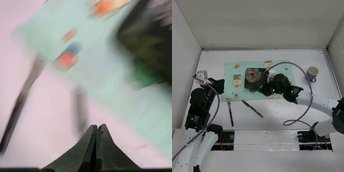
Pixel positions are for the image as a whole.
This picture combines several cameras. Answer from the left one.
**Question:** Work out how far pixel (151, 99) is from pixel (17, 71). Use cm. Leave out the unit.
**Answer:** 25.7

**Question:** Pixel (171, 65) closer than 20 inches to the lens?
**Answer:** yep

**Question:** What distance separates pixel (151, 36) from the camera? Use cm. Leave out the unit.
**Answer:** 29.3

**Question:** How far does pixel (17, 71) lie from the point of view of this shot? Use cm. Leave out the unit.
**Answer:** 42.5

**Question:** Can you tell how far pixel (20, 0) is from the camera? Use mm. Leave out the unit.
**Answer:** 462

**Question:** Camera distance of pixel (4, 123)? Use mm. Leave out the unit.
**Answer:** 417

